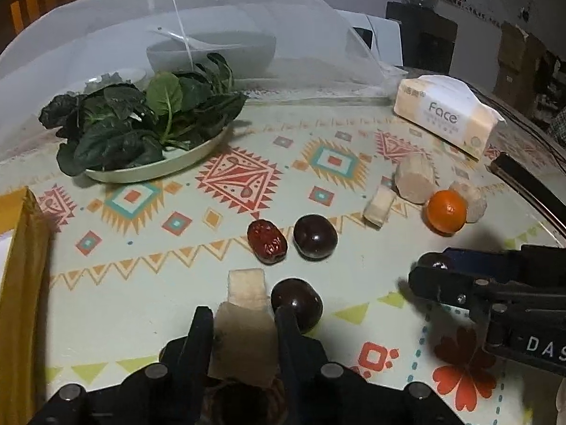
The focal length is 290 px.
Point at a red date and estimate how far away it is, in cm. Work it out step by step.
Pixel: (267, 241)
Edge pixels: (256, 220), (277, 262)
Apparent size = sqrt((277 - 256)^2 + (262 - 220)^2) = 47 px
Real size: about 3.0 cm
Distance from the camera = focal length * real size / apparent size = 290 * 3.0 / 47 = 18.5 cm
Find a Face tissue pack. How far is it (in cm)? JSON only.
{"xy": [447, 116], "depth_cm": 27.2}
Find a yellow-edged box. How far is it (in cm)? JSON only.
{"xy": [24, 245], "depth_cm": 15.4}
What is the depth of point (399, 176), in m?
0.209
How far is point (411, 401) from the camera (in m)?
0.061
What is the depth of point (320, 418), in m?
0.065
